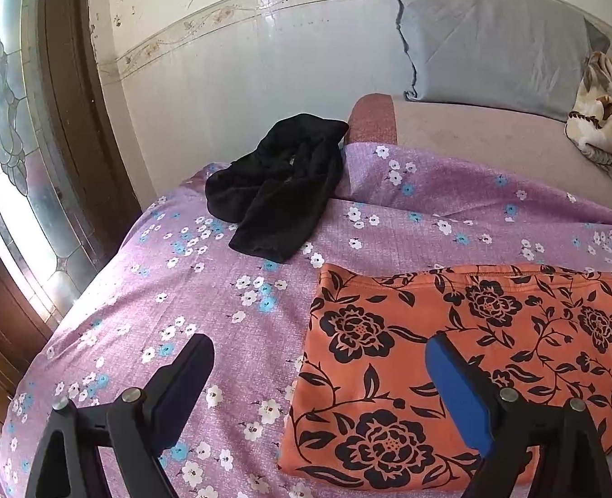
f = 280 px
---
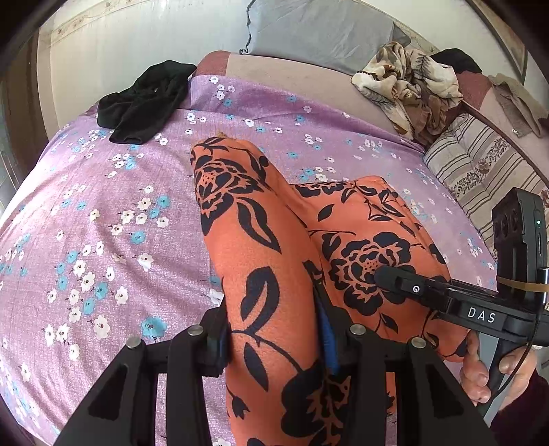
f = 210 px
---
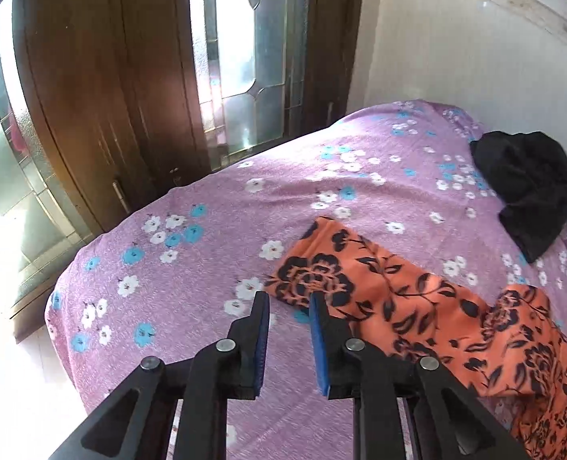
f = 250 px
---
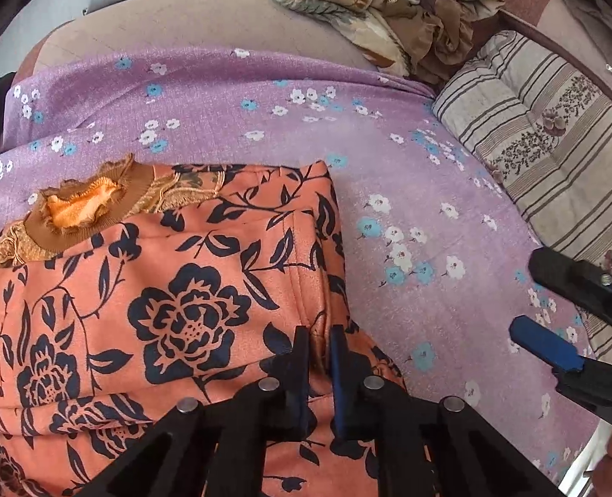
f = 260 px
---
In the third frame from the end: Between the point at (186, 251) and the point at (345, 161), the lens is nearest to the point at (186, 251).
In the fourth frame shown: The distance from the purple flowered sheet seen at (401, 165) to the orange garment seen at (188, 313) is 28.5 centimeters.
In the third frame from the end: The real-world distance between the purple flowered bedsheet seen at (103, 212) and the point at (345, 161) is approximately 50.5 centimeters.
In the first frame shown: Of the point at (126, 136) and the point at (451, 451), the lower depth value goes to the point at (451, 451).
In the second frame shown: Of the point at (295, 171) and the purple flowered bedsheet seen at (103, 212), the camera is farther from the point at (295, 171).
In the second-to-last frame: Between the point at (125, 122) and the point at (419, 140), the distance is 65.7 centimeters.
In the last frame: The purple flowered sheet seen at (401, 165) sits 30.0 centimeters from the camera.
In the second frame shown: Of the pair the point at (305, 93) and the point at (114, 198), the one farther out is the point at (305, 93).
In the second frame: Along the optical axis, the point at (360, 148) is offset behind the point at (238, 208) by 42.7 centimeters.
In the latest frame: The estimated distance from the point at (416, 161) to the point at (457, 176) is 7.1 centimeters.
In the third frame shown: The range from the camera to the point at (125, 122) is 45.7 centimeters.
